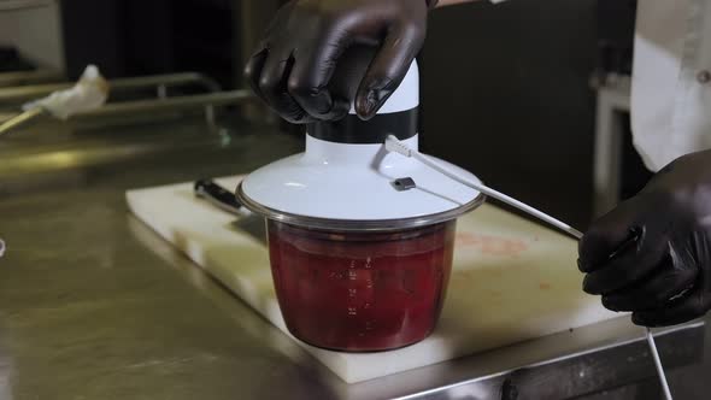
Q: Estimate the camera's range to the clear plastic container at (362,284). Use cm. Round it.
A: 107 cm from the camera.
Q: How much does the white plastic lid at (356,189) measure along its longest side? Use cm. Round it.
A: Looks like 18 cm.
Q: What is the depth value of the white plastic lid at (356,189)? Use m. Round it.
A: Its depth is about 1.06 m.
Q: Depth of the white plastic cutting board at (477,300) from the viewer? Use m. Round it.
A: 1.20 m or so.
